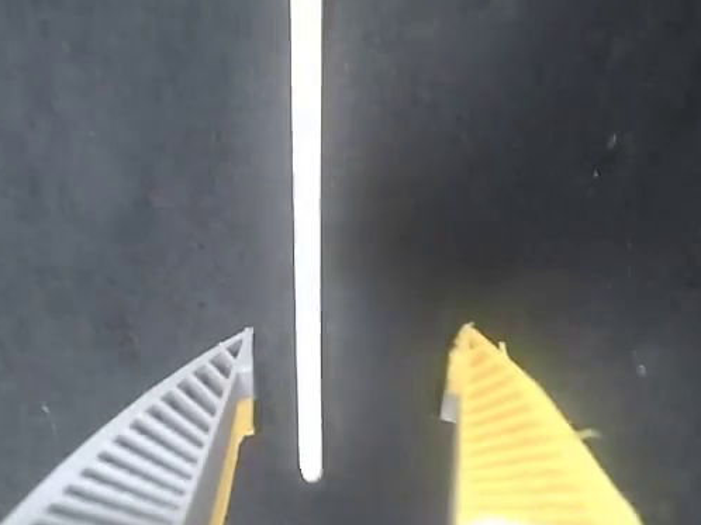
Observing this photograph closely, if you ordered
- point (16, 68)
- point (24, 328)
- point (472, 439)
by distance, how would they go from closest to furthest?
point (472, 439) < point (16, 68) < point (24, 328)

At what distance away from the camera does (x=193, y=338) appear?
0.148m

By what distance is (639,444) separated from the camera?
169 mm

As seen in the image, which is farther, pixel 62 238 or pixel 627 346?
pixel 627 346

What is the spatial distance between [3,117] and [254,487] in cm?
10.8

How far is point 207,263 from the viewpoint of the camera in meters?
0.140

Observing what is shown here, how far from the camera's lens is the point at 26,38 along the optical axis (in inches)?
4.64

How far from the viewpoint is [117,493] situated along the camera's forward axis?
84 mm

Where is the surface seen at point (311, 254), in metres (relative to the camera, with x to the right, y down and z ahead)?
(-0.009, -0.002, 0.141)

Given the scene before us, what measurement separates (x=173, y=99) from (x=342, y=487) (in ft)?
0.352

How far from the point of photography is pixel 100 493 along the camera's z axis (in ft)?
0.274

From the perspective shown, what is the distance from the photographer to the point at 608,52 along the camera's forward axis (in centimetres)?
12.7

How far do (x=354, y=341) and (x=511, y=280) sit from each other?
0.127 feet

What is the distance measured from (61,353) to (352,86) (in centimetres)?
9.1

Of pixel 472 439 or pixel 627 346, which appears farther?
pixel 627 346

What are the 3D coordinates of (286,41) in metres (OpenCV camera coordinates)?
(-0.012, -0.042, 0.121)

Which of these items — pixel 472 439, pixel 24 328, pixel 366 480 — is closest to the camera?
pixel 472 439

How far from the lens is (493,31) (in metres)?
0.123

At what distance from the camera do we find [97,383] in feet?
0.498

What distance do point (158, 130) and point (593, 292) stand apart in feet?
0.336

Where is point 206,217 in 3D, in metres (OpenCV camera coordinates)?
(-0.031, -0.010, 0.135)

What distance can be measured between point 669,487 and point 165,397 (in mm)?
142

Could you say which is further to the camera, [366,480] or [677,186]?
[366,480]
